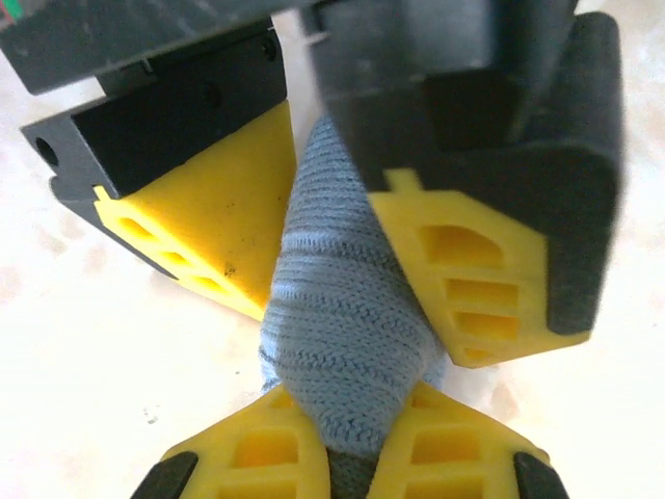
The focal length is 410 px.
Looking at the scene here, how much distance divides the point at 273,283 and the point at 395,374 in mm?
31

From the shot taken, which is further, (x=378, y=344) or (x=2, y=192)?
(x=2, y=192)

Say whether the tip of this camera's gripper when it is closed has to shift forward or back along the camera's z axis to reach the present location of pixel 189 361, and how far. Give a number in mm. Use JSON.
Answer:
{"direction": "forward", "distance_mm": 29}

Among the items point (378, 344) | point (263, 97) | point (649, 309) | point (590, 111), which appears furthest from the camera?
point (649, 309)

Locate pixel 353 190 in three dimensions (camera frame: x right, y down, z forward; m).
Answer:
(0.004, -0.012, 0.077)

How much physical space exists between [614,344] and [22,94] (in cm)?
22.9

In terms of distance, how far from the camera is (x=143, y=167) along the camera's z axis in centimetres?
7.9

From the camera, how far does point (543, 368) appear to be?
121mm

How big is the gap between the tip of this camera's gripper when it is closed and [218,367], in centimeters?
4.5

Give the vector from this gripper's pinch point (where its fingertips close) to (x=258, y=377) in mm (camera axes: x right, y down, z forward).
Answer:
(-23, 1, 27)

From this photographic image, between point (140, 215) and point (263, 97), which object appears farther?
point (263, 97)

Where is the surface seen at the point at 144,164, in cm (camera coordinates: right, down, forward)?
(-3.7, -1.7, 8.0)

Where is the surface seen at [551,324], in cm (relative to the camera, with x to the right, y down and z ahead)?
(3.3, 1.1, 6.1)

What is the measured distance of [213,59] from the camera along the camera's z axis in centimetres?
9.2

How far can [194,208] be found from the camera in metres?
0.090

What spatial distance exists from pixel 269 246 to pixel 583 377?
0.327 ft

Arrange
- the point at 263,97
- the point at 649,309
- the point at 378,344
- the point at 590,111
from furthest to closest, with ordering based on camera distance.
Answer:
1. the point at 649,309
2. the point at 263,97
3. the point at 378,344
4. the point at 590,111

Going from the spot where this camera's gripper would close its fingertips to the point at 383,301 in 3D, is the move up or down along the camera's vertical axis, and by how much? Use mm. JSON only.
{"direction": "up", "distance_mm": 27}

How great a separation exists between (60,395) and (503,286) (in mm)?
126

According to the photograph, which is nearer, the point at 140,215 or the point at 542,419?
the point at 140,215

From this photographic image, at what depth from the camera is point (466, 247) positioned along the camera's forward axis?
0.181 feet

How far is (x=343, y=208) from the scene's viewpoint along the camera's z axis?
3.02 inches

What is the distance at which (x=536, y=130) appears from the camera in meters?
0.036

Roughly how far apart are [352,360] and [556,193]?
4.4cm

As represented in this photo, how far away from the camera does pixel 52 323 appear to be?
12.6 centimetres

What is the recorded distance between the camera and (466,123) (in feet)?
0.116

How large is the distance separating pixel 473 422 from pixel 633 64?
0.169 metres
